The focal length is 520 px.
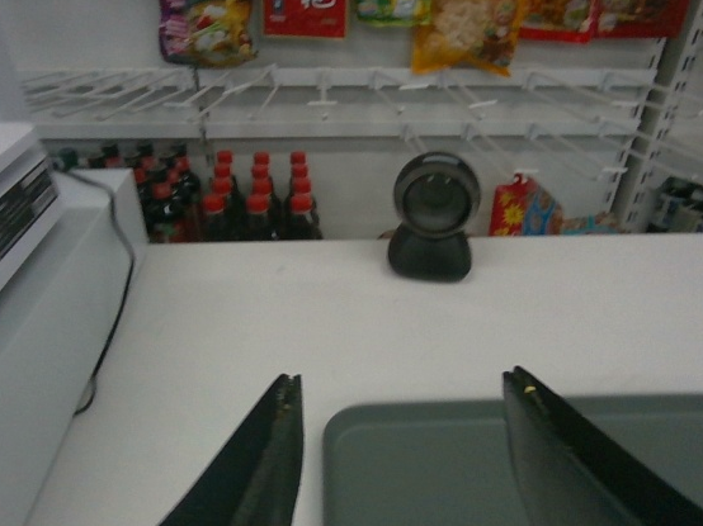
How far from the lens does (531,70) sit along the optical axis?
97.8 cm

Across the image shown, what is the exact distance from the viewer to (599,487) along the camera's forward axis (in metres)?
0.069

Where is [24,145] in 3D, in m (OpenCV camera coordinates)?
(-0.231, -0.084, 0.362)

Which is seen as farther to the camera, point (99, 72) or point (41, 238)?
point (99, 72)

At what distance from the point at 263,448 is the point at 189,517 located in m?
0.016

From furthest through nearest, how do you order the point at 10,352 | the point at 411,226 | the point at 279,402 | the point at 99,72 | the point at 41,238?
the point at 99,72
the point at 411,226
the point at 41,238
the point at 10,352
the point at 279,402

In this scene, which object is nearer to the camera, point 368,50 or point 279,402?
point 279,402

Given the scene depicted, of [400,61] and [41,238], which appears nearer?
[41,238]

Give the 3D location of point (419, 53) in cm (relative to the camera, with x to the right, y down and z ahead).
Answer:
(12.3, -38.0, 93.1)

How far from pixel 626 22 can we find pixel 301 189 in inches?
25.97

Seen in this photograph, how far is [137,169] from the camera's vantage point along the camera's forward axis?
3.015 ft

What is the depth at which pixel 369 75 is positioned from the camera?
95.6 cm

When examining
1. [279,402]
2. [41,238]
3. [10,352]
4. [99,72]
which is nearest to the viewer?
[279,402]

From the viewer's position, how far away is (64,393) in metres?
0.369

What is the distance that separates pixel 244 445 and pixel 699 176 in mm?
1159

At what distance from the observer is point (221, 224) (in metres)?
0.812

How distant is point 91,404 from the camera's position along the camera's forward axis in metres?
0.408

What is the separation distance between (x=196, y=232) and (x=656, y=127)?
973 millimetres

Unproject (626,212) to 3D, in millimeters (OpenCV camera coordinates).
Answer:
(636, -118, 1179)

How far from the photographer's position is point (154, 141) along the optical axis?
3.254ft

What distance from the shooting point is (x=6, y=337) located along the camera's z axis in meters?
0.313

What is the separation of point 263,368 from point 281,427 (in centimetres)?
38.2

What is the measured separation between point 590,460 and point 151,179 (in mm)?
917
